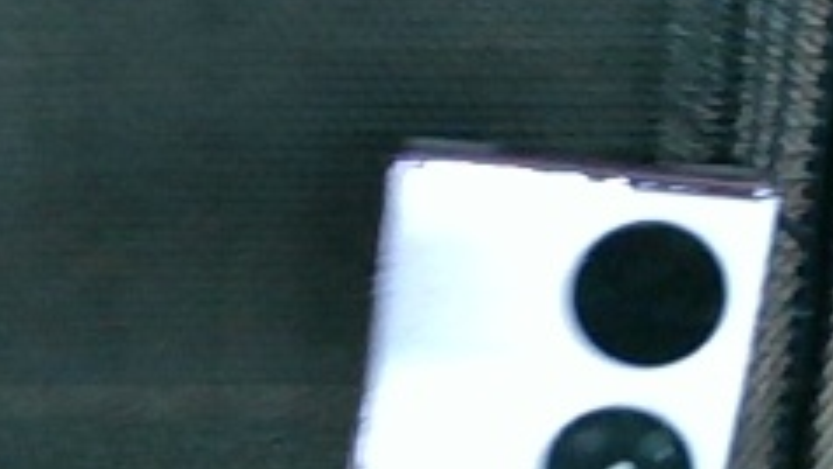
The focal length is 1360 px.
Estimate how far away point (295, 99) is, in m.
0.404
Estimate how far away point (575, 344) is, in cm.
27.1
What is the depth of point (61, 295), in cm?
42.3
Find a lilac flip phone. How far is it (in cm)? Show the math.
Pixel: (561, 355)
Opposite edges: (368, 333), (746, 383)
Size in the image = sqrt((746 - 368)^2 + (383 - 333)^2) = 381 px
Actual size: about 7.6 cm
Depth = focal length * actual size / size in the image = 1360 * 7.6 / 381 = 27.1 cm
